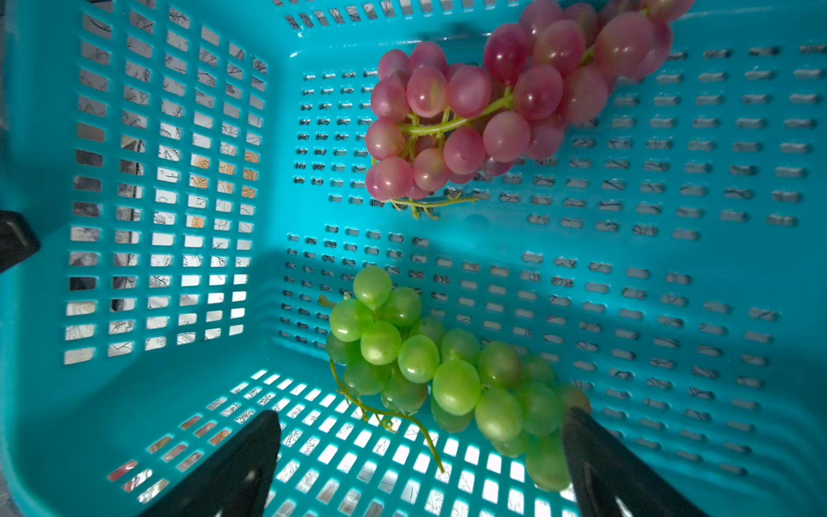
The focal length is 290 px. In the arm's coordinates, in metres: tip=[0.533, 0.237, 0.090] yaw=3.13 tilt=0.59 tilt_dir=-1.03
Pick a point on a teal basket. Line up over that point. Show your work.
Teal basket: at (635, 257)
Spot straight below the gripper: (456, 368)
Offset right in the image: about 0.087 m
Offset up in the image: about 0.054 m
Image right, in the arm's axes = (cos(yaw), sin(yaw)) = (cos(3.13), sin(3.13)) = (-1.000, 0.012)
Image up, in the arm's axes = (-sin(yaw), cos(yaw)) = (-0.012, -1.000)
Move = offset right * image right + offset up * image up = 0.087 * (-1.000, 0.012) + 0.054 * (-0.012, -1.000) = (-0.088, -0.053) m
Target = tip + move = (0.533, 0.237) + (-0.088, -0.053) = (0.445, 0.184) m
Length of the move = sqrt((-0.088)^2 + (-0.053)^2) = 0.103 m
Lined up to begin with (within 0.02 m)? 0.103 >= 0.02, so no
